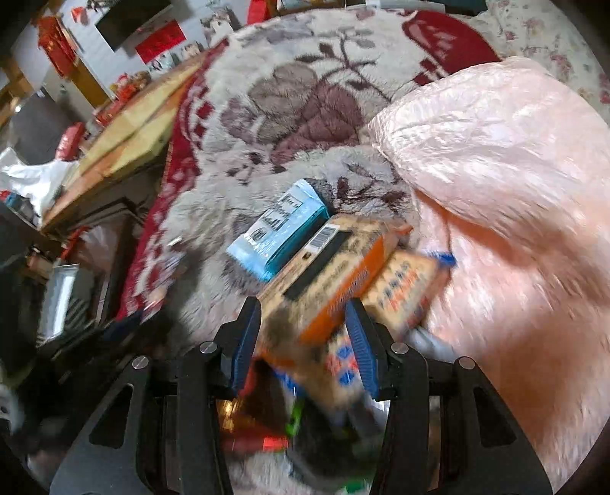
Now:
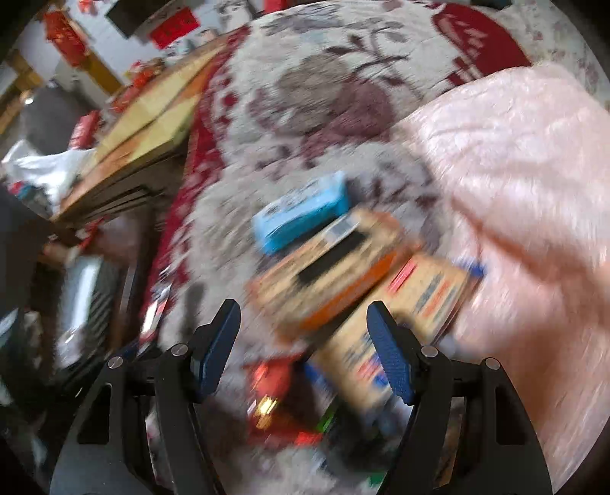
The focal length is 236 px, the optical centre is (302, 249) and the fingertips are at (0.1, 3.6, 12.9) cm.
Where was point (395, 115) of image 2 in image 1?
[363, 118]
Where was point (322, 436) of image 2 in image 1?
[289, 439]
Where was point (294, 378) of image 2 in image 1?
[258, 377]
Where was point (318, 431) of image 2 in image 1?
[286, 434]
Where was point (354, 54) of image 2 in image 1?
[323, 61]
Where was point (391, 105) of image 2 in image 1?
[359, 108]
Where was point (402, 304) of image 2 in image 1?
[372, 299]
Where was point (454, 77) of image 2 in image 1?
[421, 77]
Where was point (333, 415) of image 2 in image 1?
[300, 416]
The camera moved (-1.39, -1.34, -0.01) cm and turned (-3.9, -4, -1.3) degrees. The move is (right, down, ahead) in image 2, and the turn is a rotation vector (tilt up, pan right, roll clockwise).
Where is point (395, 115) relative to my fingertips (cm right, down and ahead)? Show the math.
Same point in image 1: (363, 118)
Lens distortion: too large to triangulate
Depth ≈ 20.7 cm
Right of the camera ≈ 9.9 cm
Down from the camera ≈ -14.2 cm
From the fingertips = (right, down, depth) − fingertips = (9.9, -14.2, 20.7) − (0.1, 3.6, 12.9) = (9.8, -17.8, 7.8) cm
Would the fingertips close on that exact spot? no
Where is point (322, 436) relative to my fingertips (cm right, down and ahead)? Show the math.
Same point in image 1: (289, 439)
Lens distortion: too large to triangulate
Depth ≈ 11.2 cm
Right of the camera ≈ 1.3 cm
Down from the camera ≈ 11.7 cm
From the fingertips = (right, down, depth) − fingertips = (1.3, 11.7, 11.2) − (0.1, 3.6, 12.9) = (1.2, 8.1, -1.7) cm
Would the fingertips close on that exact spot? no
